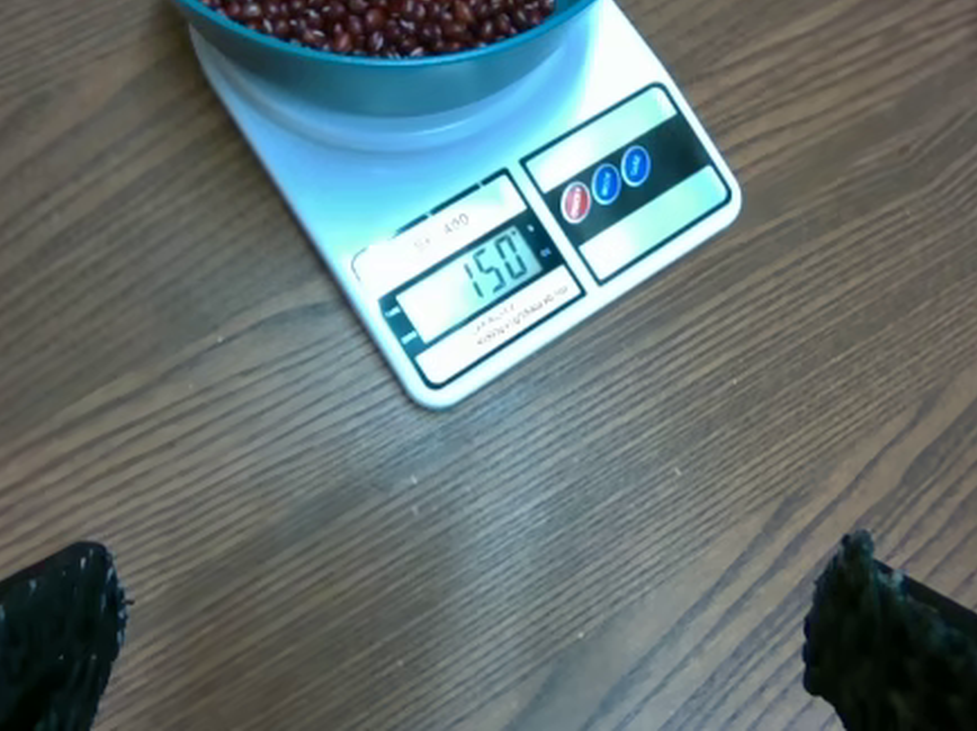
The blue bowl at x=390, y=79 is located 14.4 cm from the end effector's fingertips.
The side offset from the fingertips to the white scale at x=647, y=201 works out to 6.4 cm right.
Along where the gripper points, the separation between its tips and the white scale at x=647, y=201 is 20.1 cm.
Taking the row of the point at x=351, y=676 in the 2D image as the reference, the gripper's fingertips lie above it.
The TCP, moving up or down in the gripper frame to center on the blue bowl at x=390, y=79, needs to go 4.6 cm up.
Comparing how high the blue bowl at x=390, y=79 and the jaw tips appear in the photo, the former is higher.
